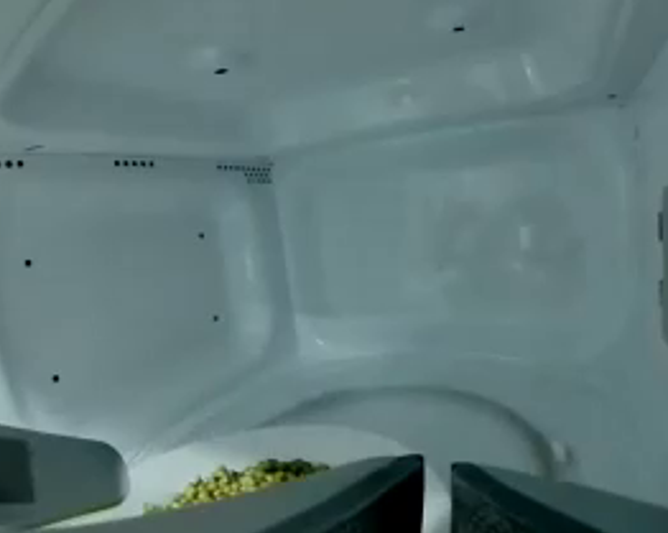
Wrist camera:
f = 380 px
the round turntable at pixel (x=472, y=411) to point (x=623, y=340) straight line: 11 centimeters
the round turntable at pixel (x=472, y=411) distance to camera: 20 centimeters
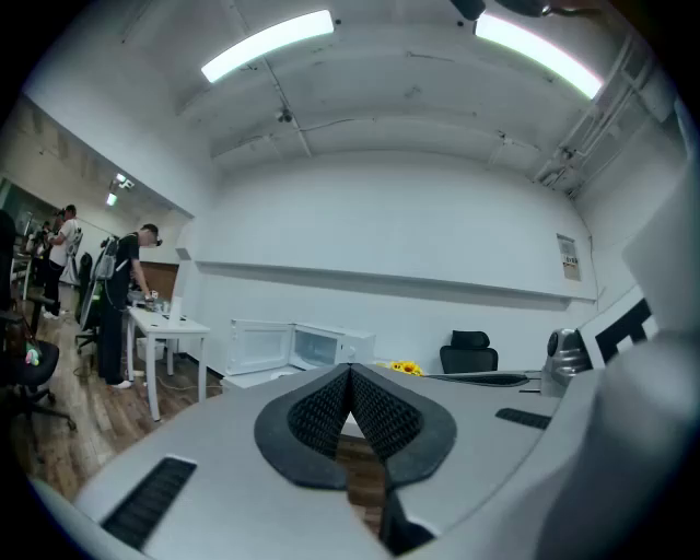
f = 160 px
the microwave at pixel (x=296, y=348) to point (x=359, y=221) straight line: 121 centimeters
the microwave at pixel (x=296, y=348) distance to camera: 95 centimeters
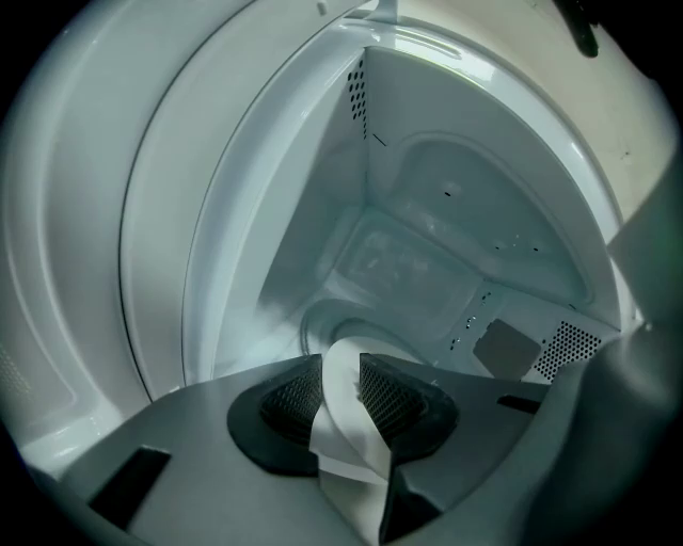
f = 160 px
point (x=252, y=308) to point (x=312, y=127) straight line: 8 centimeters
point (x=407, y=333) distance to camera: 29 centimeters
